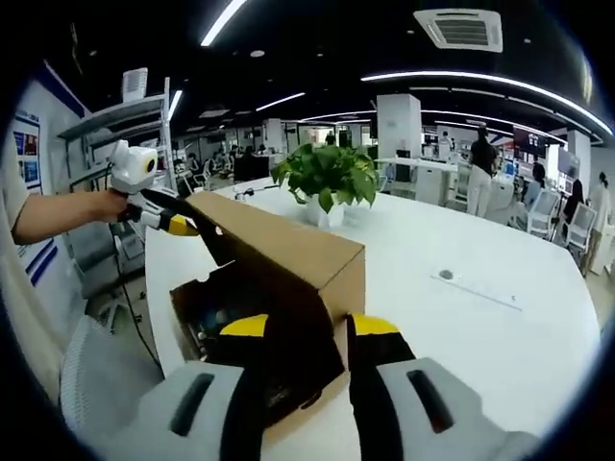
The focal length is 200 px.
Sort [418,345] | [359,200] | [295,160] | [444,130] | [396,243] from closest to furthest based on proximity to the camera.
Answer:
[418,345] → [396,243] → [295,160] → [359,200] → [444,130]

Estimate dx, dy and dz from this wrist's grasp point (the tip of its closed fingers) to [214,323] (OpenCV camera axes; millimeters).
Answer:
(-175, 113, 171)

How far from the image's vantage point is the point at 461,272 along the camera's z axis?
41.3 cm

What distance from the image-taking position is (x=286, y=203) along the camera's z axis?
1.03m

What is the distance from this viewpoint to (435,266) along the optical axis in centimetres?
45.4

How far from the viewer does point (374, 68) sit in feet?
10.23

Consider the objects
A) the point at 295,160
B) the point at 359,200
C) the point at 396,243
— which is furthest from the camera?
the point at 359,200

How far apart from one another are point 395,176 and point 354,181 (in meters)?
4.58

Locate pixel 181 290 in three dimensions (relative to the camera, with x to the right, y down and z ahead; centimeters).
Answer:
(-23.2, 11.6, 30.4)

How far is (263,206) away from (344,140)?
5401 mm

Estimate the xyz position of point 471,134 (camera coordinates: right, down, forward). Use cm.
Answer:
(507.6, -287.5, 428.7)

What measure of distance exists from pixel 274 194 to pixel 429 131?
649.0cm

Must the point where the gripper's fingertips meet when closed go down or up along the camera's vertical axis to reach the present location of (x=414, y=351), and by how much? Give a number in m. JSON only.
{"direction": "down", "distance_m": 0.149}

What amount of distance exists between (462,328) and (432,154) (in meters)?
5.66

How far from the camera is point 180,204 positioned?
0.986ft

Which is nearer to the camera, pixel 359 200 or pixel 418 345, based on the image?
pixel 418 345

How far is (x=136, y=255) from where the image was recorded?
1707 mm

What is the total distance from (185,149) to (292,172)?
645.9cm

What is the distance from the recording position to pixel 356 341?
80 millimetres

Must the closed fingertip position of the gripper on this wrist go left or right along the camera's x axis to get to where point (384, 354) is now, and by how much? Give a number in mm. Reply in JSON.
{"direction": "right", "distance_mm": 20}

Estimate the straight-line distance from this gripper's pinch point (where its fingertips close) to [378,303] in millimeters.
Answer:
295

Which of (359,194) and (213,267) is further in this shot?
(359,194)

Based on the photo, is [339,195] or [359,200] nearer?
[339,195]

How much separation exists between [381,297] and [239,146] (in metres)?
6.74

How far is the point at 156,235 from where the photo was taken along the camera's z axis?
2.497 feet

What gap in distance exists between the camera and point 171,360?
0.24 m

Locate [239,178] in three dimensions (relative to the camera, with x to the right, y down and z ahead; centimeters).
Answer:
(-102.1, -72.9, 283.9)
